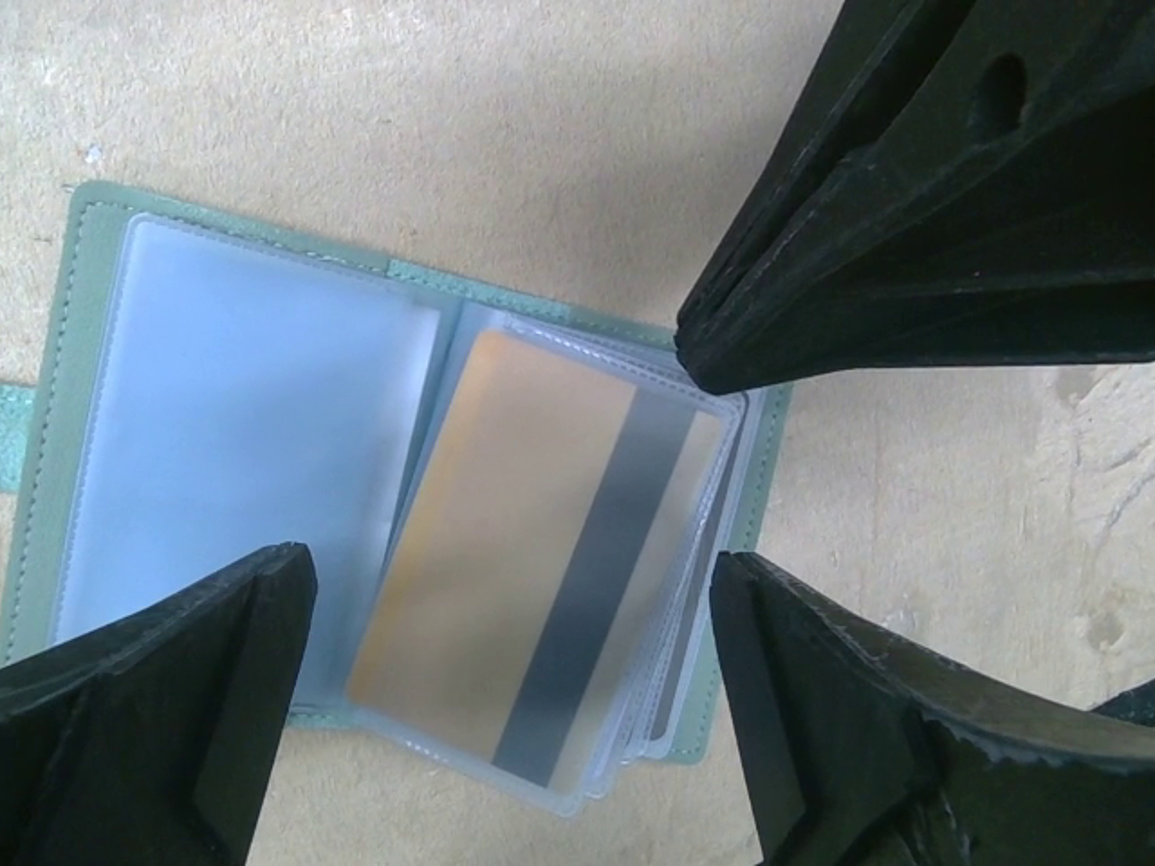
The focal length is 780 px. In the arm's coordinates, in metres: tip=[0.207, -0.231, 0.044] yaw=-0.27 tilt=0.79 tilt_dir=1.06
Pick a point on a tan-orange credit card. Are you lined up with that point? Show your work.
Tan-orange credit card: pixel (497, 524)
Spot straight below the gripper: (499, 552)
Offset right in the image ≈ 0.000 m
Offset up in the image ≈ 0.005 m
Image right, in the arm's axes = (cos(yaw), sin(yaw)) = (cos(-0.27), sin(-0.27)) = (0.964, -0.267)
Image up, in the arm's axes = (-sin(yaw), cos(yaw)) = (0.267, 0.964)
Move = offset right * image right + offset up * image up = 0.000 * (0.964, -0.267) + 0.005 * (0.267, 0.964) = (0.001, 0.005) m
Goal = tip + move = (0.207, -0.231) + (0.001, 0.005) = (0.208, -0.226) m
Length of the move = sqrt(0.001^2 + 0.005^2) = 0.005 m
Lined up (within 0.02 m)? 0.005 < 0.02, so yes
